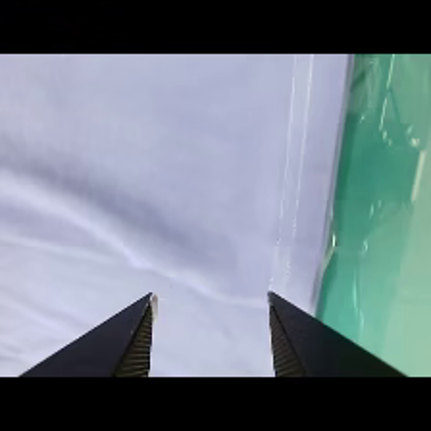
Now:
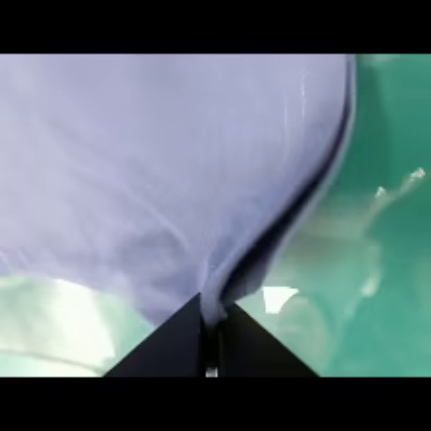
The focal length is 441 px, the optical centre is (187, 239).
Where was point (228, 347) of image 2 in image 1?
on the gripper
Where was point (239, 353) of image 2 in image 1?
on the gripper
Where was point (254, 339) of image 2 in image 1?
on the gripper
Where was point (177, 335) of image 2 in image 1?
on the gripper
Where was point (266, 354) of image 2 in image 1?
on the gripper
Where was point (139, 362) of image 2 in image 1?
on the gripper
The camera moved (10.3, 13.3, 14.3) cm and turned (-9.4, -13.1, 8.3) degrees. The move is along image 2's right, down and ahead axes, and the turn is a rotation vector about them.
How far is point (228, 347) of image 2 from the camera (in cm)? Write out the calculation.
In image 1: it moves with the camera, so can't triangulate
Estimated depth ≈ 12.2 cm
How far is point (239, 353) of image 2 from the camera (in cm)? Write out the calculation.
In image 1: it moves with the camera, so can't triangulate
Estimated depth ≈ 11.6 cm
